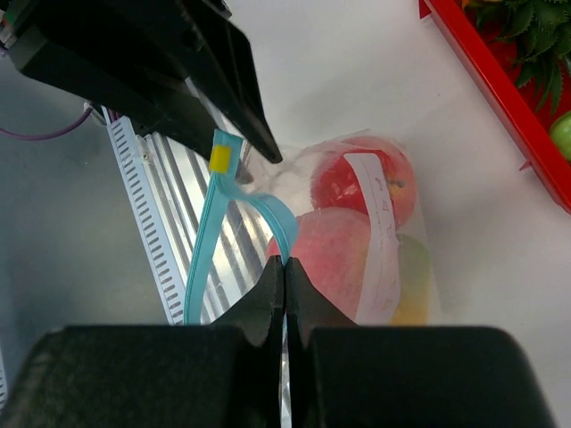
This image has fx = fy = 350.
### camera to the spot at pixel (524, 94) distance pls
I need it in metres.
0.278 m

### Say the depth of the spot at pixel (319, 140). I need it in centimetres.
37.8 cm

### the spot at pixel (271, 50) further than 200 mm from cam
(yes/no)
yes

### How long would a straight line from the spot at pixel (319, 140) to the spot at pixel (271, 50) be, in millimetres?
133 mm

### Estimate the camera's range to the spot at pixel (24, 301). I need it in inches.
21.4 in

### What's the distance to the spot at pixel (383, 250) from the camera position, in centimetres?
19.5 cm

